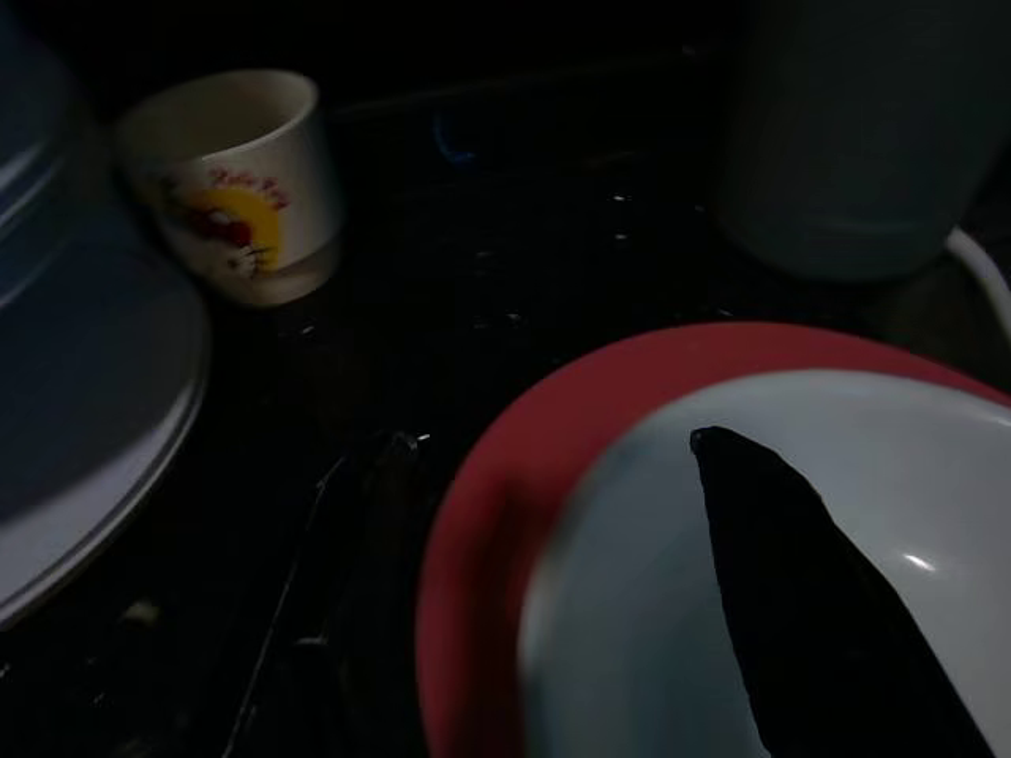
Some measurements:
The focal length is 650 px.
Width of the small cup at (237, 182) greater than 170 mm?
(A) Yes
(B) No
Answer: B
